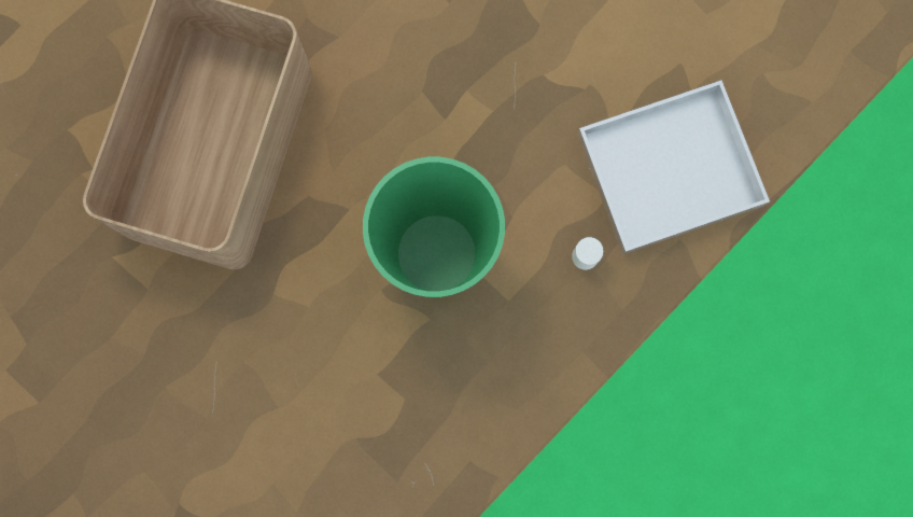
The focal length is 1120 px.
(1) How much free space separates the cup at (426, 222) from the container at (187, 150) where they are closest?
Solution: 7.4 centimetres.
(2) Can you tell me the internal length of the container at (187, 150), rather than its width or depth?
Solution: 13.9 centimetres.
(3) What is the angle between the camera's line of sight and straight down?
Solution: 9°.
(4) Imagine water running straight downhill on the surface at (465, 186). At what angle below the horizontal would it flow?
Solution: 83°.
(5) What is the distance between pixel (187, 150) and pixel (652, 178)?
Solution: 29.3 centimetres.
